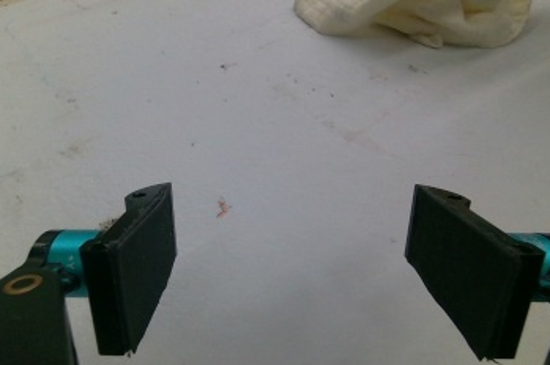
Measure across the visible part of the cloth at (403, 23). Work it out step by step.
Physical size ≈ 18.9 cm
Edges: (308, 23), (523, 23)
Size in the image = 523 − 308 = 215 px
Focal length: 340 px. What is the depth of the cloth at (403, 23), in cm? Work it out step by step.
Depth = focal length × physical size / size in the image = 340 × 18.9 / 215 = 29.9 cm
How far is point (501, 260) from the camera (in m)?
0.07
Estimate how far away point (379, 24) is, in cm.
31.3
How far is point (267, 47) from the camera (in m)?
0.29
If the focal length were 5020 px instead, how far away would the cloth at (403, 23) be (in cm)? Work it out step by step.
Depth = focal length × physical size / size in the image = 5020 × 18.9 / 215 = 441.3 cm
